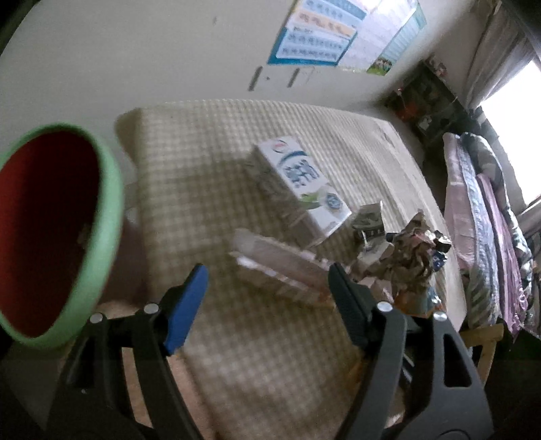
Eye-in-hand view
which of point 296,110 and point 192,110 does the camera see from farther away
point 296,110
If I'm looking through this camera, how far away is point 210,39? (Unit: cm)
29.8
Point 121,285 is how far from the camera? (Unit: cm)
14.5
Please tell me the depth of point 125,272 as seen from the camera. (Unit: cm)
15.0
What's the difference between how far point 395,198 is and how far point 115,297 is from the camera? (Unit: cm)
17.1
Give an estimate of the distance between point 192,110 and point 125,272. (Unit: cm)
20.6
